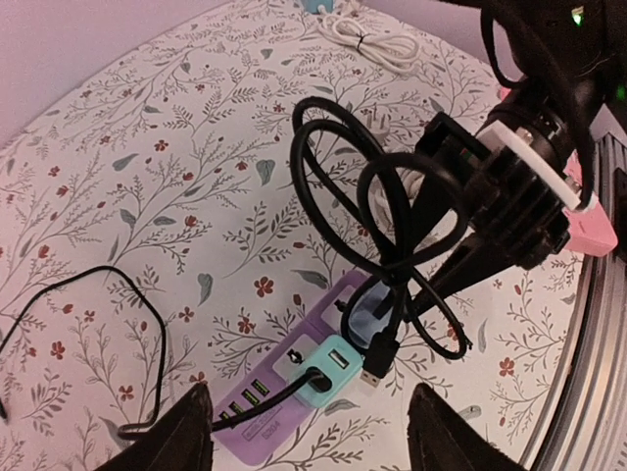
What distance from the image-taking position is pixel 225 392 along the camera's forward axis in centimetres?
22.7

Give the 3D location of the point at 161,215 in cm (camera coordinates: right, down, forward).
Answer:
(-14.0, -1.5, 29.5)

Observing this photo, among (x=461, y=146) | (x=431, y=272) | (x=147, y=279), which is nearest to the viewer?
(x=461, y=146)

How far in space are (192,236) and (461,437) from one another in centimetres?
26.9

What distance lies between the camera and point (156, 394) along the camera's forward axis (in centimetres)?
21.9

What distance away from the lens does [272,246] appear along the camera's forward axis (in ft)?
0.947

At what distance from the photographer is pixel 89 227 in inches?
11.13

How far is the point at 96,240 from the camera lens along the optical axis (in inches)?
10.87

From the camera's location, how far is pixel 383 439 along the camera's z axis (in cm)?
21.6

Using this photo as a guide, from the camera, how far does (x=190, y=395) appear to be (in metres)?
0.082

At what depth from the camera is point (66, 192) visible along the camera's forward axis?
0.299m

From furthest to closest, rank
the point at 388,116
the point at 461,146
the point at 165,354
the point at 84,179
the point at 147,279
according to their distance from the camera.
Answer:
the point at 388,116
the point at 84,179
the point at 147,279
the point at 165,354
the point at 461,146

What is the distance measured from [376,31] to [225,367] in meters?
0.551

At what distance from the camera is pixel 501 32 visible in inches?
18.51

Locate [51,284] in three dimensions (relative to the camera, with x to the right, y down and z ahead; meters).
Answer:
(-0.245, 0.050, 0.250)

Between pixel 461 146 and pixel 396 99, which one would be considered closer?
pixel 461 146

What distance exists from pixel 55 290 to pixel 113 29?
1.281 ft

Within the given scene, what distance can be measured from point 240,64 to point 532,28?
392 mm

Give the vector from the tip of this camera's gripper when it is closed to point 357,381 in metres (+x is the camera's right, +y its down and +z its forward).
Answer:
(0.036, 0.063, 0.146)

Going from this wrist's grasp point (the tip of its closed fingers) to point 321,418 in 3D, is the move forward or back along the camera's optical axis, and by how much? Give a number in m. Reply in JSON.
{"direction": "forward", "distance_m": 0.129}

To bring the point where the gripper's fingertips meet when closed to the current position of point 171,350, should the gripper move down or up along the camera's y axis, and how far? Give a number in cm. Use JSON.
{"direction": "down", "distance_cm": 4.2}

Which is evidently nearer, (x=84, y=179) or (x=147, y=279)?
(x=147, y=279)

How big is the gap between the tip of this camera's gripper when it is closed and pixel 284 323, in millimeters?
167

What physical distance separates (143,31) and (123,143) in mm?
251

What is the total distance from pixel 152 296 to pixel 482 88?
0.526 m

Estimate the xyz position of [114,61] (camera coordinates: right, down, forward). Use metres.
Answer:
(-0.312, -0.270, 0.424)

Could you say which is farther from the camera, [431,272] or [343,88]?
[343,88]
